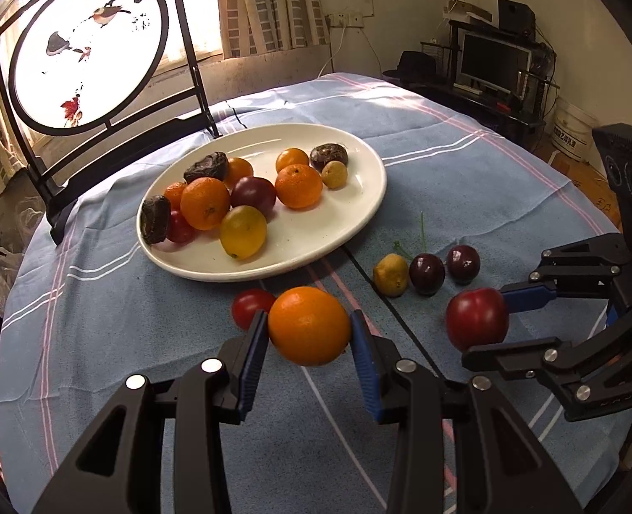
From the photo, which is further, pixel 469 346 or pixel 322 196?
pixel 322 196

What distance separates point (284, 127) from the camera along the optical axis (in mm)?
318

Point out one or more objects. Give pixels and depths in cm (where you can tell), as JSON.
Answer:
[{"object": "blue striped tablecloth", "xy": [114, 314], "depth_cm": 17.8}, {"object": "small red fruit", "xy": [251, 307]}, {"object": "oval white ceramic plate", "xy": [366, 200]}]

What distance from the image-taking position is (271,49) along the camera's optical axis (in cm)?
69.2

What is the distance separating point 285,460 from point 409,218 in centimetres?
21.7

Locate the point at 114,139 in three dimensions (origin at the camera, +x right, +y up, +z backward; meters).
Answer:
(-0.848, 0.496, -0.757)

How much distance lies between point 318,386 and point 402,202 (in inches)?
7.36

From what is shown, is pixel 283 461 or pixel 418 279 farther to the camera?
pixel 418 279

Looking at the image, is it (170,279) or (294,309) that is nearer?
(294,309)

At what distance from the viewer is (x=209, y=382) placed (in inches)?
2.71

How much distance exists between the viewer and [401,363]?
0.262 feet

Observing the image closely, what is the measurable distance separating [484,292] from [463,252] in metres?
0.063

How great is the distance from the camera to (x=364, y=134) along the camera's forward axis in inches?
14.03

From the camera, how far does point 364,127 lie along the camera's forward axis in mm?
375

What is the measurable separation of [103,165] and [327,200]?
15.66 inches

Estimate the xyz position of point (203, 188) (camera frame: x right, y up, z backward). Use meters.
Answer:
(-0.093, 0.056, -0.194)

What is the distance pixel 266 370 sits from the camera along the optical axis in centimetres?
15.1

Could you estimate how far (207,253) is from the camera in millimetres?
211
